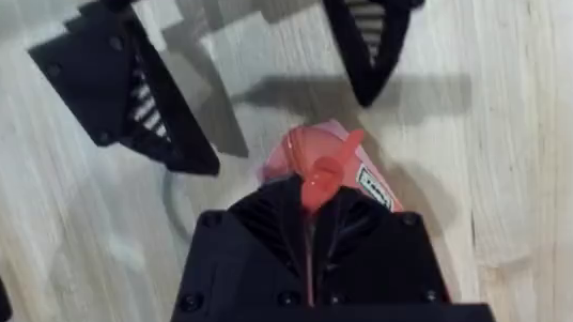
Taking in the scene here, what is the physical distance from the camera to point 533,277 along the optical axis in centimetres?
32.0

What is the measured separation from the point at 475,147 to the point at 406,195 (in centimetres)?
6.6

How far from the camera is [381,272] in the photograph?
138 mm

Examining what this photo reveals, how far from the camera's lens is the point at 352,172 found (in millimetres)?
220

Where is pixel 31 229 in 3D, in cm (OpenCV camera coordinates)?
(-21.5, 5.8, 34.4)

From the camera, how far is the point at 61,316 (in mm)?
359

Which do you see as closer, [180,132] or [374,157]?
[180,132]

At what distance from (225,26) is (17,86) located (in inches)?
6.73

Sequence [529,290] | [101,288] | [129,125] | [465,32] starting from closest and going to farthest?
1. [129,125]
2. [465,32]
3. [529,290]
4. [101,288]

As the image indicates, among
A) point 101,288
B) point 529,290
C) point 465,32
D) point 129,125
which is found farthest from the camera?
point 101,288

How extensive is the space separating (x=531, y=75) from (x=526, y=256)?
149mm

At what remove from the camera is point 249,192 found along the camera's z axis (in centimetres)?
32.4

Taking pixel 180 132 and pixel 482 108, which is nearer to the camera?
pixel 180 132

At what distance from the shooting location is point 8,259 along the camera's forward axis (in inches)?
13.81

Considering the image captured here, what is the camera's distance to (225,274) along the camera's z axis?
0.457 feet

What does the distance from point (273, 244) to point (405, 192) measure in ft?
0.61

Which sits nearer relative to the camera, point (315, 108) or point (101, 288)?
point (315, 108)

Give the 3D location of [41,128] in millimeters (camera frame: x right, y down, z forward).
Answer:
(-196, -26, 325)

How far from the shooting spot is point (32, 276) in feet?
1.16

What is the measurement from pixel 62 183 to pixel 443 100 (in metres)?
0.32

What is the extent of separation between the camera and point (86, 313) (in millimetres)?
357

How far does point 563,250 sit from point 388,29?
0.834ft

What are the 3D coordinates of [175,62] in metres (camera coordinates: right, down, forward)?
(-0.085, -0.076, 0.307)
